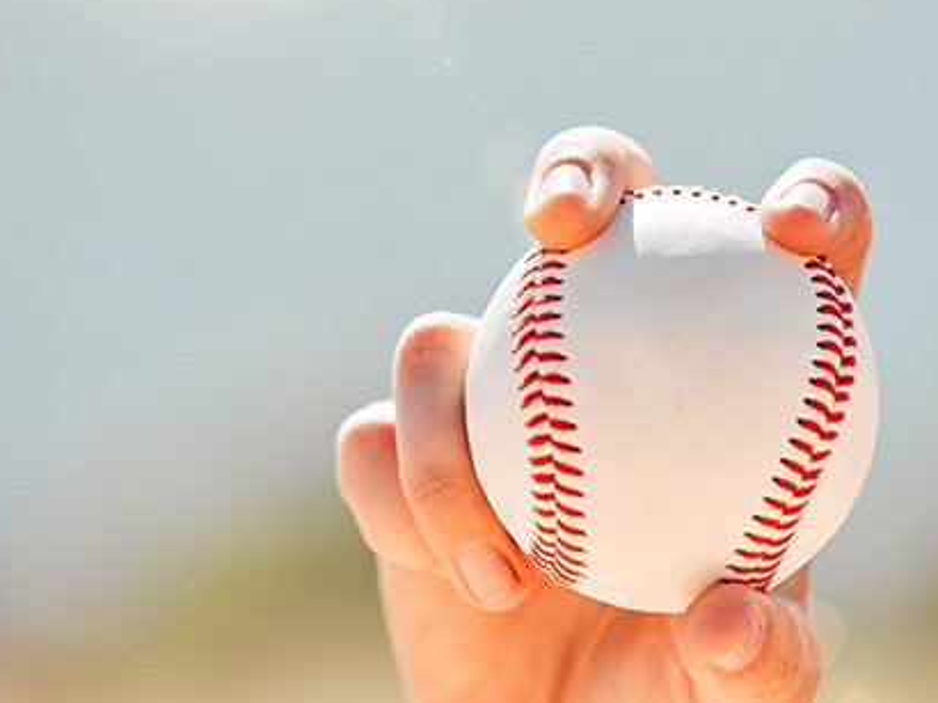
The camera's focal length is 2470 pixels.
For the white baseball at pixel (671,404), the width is 0.073 m.
